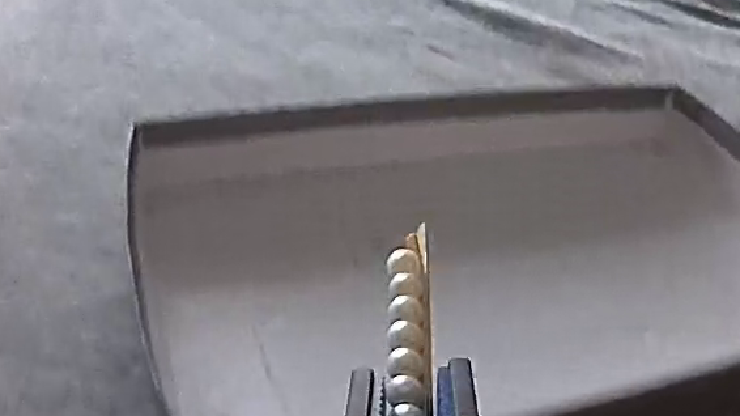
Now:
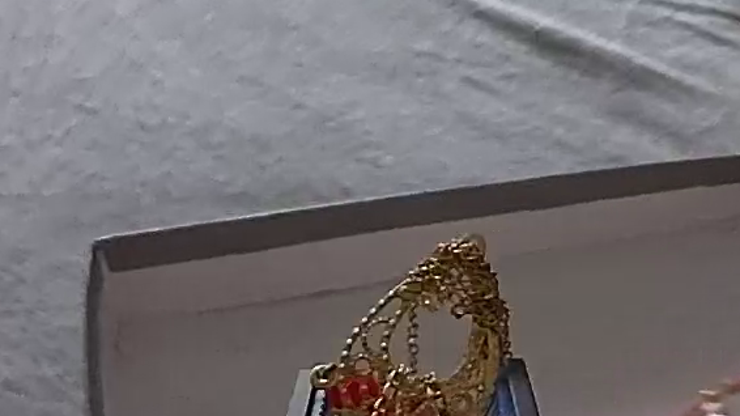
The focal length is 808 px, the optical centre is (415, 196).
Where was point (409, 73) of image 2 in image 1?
[383, 42]
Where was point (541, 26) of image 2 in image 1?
[498, 10]
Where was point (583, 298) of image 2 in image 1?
[501, 185]
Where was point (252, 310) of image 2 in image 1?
[247, 184]
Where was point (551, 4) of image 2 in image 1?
out of view
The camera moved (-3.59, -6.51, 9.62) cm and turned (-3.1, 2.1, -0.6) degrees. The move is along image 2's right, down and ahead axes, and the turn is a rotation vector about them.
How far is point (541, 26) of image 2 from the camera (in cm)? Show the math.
Match in image 1: (498, 10)
Lens distortion: small
Without the rotation = (498, 10) rotated by (3.1, -2.1, 0.6) degrees = (471, -35)
Disparity in x = 471 - 541 = -70 px
Pixels from centre = 471 - 415 = 56 px
Depth = (focal length × move right - pixels from centre × move ahead) / disparity = (808 × (-3.59) - 56 × 9.62) / (-70) = (-2900.72 - 538.72) / (-70) = -3439.44 / (-70) = 49.1 cm
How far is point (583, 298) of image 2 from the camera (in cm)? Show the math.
Match in image 1: (501, 185)
Lens distortion: small
Without the rotation = (501, 185) rotated by (3.1, -2.1, 0.6) degrees = (472, 142)
Disparity in y = 142 - 298 = -156 px
Pixels from centre = 142 - 196 = -54 px
Depth = (focal length × move down - pixels from centre × move ahead) / disparity = (808 × (-6.51) - (-54) × 9.62) / (-156) = (-5260.08 - (-519.48)) / (-156) = -4740.6 / (-156) = 30.4 cm
